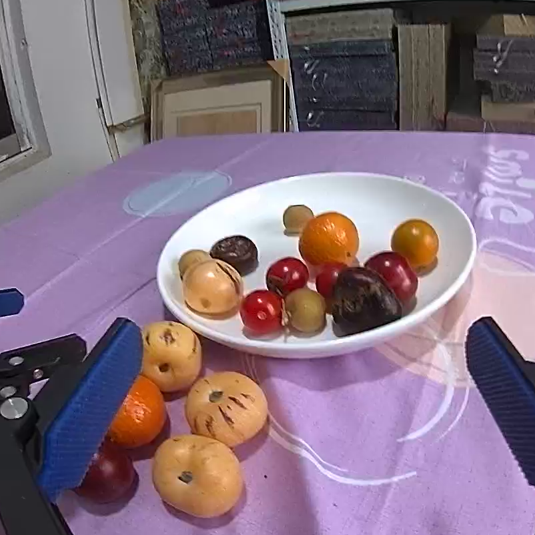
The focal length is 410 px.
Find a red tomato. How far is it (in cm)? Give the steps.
Pixel: (263, 307)
Edge pixels: (240, 313), (281, 313)
Size in pixels = 281 - 240 = 41 px
Real size ≈ 2.8 cm
Distance from the camera = focal length · real size / size in pixels = 410 · 2.8 / 41 = 28.0 cm
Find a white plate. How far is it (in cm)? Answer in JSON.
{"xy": [377, 202], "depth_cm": 41.5}
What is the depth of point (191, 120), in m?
1.619
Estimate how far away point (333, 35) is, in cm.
137.9
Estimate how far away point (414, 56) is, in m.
1.306
